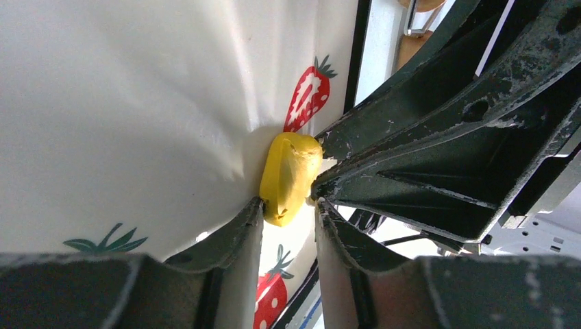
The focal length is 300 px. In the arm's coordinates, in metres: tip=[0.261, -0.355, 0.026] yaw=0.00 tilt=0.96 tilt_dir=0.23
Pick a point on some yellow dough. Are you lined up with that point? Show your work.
Yellow dough: at (295, 152)
Spot straight below the gripper: (289, 202)
Error right in the image ≈ 0.010 m
Error up in the image ≈ 0.023 m
Image right, in the arm's axes = (cos(yaw), sin(yaw)) = (cos(0.00), sin(0.00)) = (1.000, 0.000)
Image up, in the arm's axes = (-sin(yaw), cos(yaw)) = (0.000, 1.000)
Move = error right × image right + error up × image up = 0.010 × (1.000, 0.000) + 0.023 × (0.000, 1.000) = (0.010, 0.023) m
Goal = tip + move = (0.261, -0.355) + (0.010, 0.023) = (0.271, -0.332) m
Distance to move = √(0.010² + 0.023²) = 0.025 m
Lined up (within 0.02 m)? 0.025 ≥ 0.02, so no
